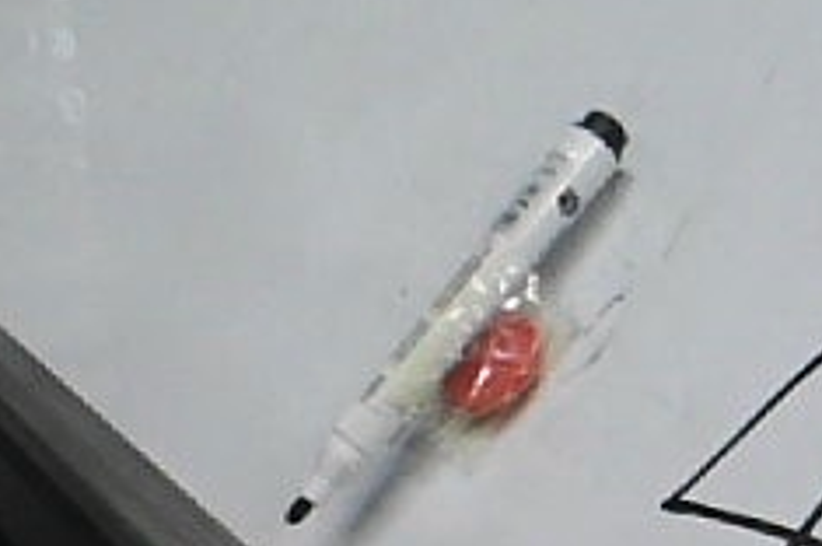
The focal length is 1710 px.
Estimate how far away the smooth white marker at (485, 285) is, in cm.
45.5
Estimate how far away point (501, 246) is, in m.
0.445
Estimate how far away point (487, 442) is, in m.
0.433
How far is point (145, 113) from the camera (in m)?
0.630
